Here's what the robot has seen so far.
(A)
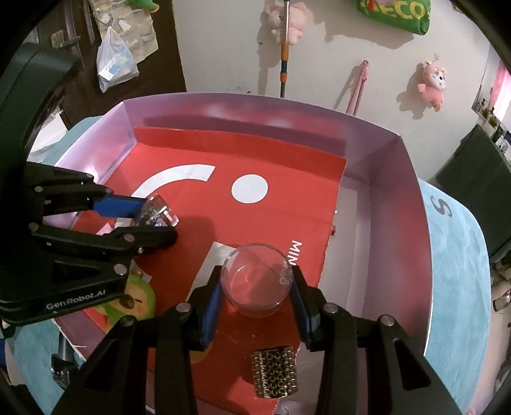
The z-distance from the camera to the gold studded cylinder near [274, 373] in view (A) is 8.0 cm.
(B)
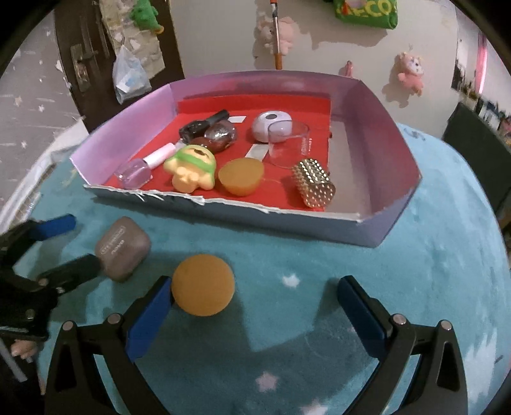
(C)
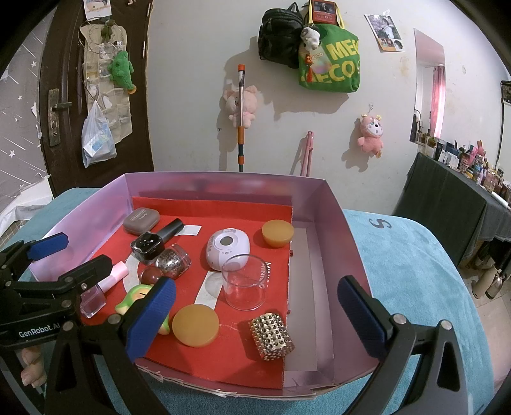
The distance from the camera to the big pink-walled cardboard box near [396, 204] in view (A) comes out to 11.5 cm.
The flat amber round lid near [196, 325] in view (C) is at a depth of 12.9 cm.
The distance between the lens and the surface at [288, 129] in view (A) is 15.8 cm.
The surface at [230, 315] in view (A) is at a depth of 12.0 cm.
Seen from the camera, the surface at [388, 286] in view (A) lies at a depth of 9.8 cm.
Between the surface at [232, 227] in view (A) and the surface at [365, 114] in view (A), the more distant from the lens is the surface at [365, 114] in view (A).
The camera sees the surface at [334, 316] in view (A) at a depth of 7.0 cm.
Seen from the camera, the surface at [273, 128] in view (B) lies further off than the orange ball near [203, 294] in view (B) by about 6.6 cm.
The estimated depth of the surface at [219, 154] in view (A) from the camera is 19.2 cm.
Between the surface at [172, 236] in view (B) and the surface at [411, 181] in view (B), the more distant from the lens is the surface at [172, 236] in view (B).
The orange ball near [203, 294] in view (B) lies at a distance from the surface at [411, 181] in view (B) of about 12.7 cm.
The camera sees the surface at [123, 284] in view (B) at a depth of 12.3 cm.
